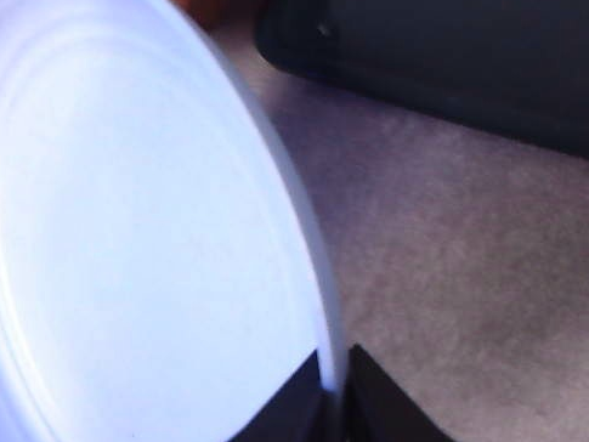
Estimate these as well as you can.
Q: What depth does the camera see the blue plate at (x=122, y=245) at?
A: 166 millimetres
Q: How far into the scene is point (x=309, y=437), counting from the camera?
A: 83 millimetres
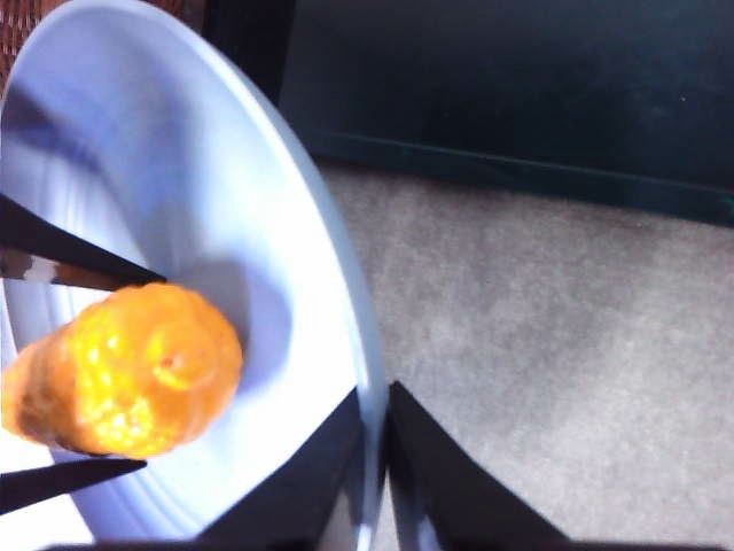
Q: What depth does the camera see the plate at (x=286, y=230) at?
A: 126 millimetres
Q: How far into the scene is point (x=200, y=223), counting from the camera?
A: 151 millimetres
